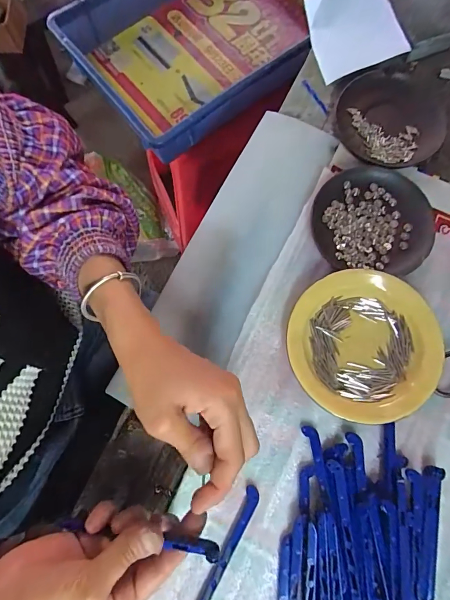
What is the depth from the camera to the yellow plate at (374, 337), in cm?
33.3
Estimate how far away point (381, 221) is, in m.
0.359
